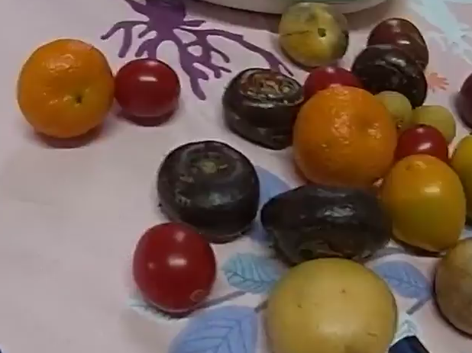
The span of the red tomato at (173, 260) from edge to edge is 0.029m.
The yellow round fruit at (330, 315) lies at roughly 0.140m from the camera.
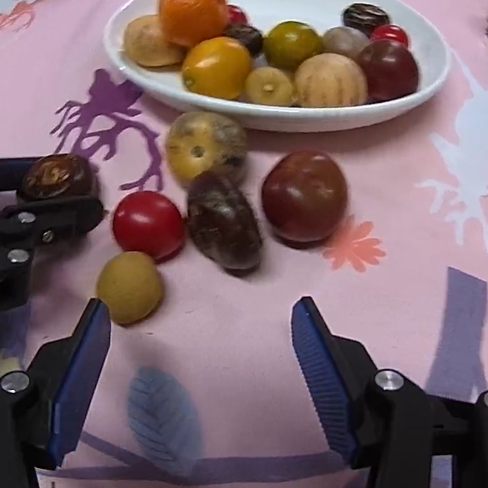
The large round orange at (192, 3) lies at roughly 0.204m from the camera.
